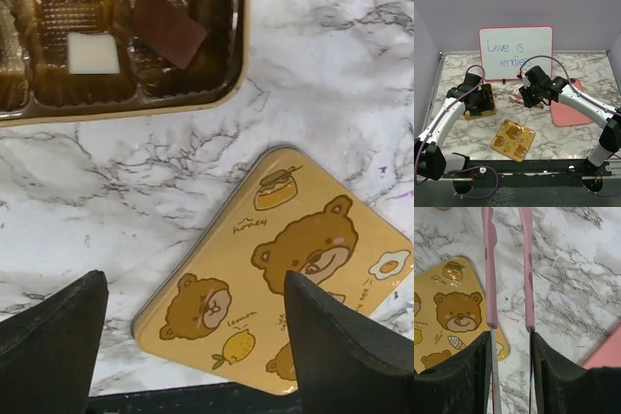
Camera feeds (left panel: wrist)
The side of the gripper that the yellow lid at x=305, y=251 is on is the right.
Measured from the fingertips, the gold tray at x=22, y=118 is 10 cm away.
